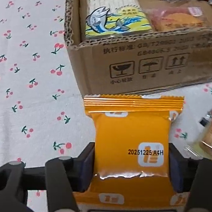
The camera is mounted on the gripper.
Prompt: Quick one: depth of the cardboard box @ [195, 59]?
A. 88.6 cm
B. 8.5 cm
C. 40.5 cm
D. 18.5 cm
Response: D

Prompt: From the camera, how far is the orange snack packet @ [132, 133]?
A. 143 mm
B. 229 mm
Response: A

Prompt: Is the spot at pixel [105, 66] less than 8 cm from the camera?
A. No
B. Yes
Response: A

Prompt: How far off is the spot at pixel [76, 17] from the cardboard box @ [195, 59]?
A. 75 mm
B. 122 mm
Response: B

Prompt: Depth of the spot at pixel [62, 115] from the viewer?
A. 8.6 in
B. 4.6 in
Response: A

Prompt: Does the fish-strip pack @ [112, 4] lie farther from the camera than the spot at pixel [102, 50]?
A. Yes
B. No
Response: A

